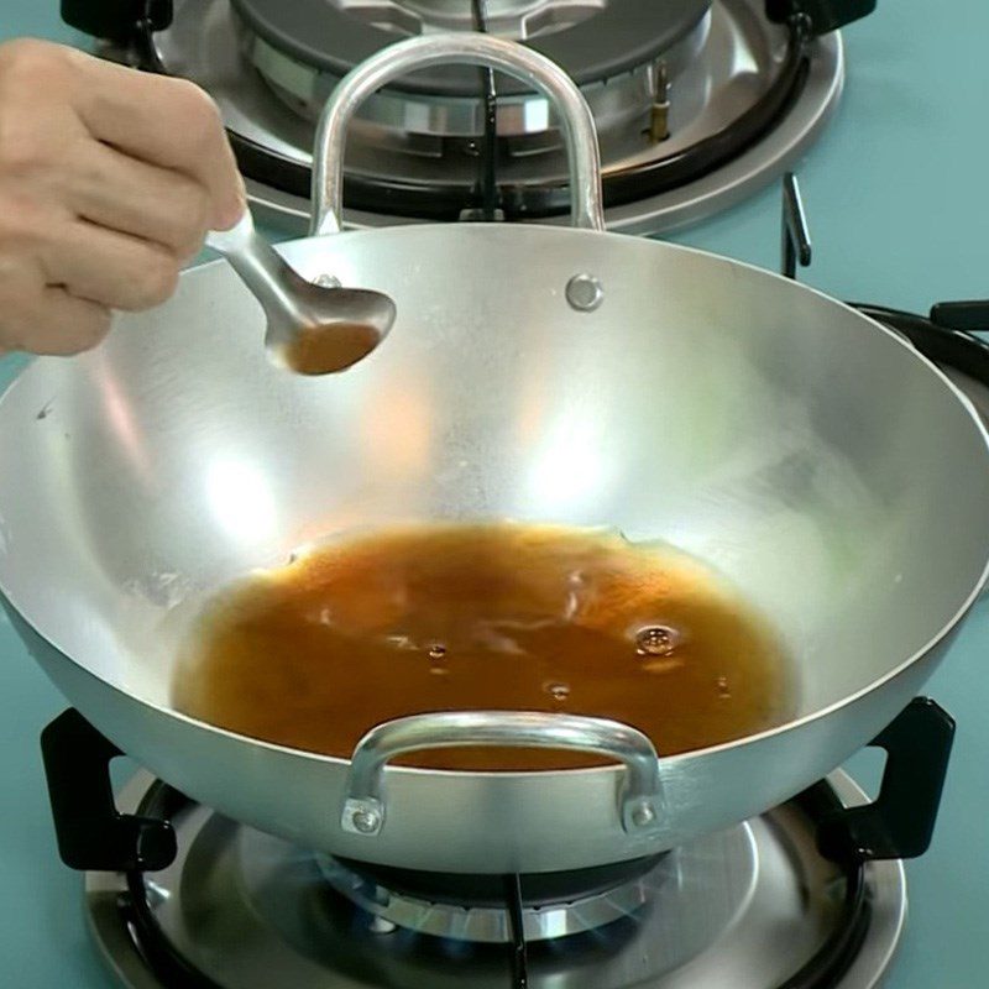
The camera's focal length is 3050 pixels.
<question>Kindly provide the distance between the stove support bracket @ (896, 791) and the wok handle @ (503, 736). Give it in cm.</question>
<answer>Close to 20.7 cm.</answer>
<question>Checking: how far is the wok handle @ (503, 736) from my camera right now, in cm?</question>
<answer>The camera is 82.6 cm from the wok handle @ (503, 736).</answer>
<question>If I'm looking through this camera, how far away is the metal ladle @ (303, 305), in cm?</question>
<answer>That's 104.0 cm.</answer>
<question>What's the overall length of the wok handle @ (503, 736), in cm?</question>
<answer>close to 8.3 cm</answer>
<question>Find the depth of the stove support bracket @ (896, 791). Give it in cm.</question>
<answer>98.6 cm from the camera.</answer>
